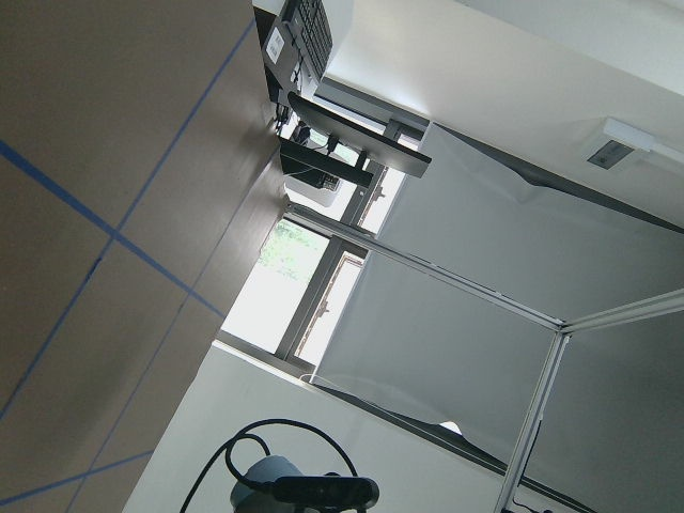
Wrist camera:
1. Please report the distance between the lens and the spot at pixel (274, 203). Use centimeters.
About 138.0 cm.
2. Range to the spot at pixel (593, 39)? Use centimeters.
About 202.6 cm.
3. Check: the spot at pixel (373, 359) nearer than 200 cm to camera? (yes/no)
No.
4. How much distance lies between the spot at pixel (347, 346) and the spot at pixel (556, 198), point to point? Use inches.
About 60.1 in.
